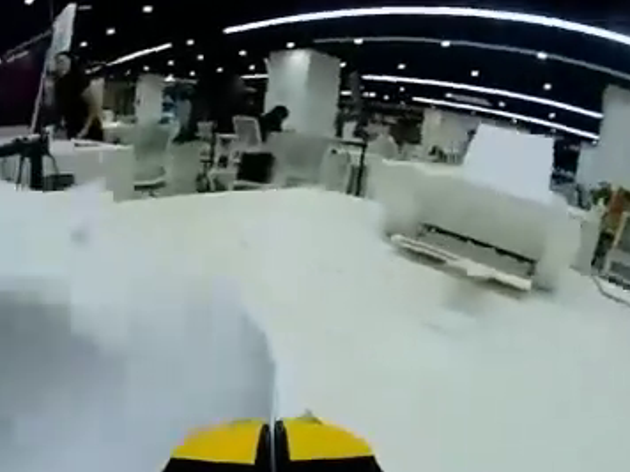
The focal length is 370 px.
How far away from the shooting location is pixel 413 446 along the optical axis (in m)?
0.220

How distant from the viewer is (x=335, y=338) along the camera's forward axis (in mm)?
346

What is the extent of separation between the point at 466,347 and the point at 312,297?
0.601 ft

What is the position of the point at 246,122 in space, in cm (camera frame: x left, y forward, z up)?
(68.6, 370.4, 118.3)

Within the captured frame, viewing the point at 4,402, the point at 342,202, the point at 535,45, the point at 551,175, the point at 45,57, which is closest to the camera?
the point at 4,402

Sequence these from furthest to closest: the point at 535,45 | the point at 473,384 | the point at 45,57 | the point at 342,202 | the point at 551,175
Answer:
1. the point at 535,45
2. the point at 342,202
3. the point at 551,175
4. the point at 45,57
5. the point at 473,384

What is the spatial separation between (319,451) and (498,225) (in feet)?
2.094

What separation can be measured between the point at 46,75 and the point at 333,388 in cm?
81.4

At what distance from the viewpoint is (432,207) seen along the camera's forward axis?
27.21 inches

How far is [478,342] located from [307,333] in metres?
0.194

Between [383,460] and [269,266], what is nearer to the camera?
[383,460]

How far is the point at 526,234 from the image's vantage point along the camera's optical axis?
1.933 feet

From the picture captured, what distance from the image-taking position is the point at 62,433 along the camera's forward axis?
0.543ft

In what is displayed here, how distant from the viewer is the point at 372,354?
12.90 inches

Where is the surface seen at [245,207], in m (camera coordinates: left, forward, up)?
(0.154, 0.816, 0.063)

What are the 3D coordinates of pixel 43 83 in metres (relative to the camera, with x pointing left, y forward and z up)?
(0.563, 0.589, 0.338)

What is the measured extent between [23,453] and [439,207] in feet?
2.298

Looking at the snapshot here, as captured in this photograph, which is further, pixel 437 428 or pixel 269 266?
pixel 269 266

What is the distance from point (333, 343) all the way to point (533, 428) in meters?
0.201

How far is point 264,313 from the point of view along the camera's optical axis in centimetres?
37.1

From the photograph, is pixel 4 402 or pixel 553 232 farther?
pixel 553 232

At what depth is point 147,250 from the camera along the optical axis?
1.588 feet

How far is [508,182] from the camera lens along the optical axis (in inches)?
31.59
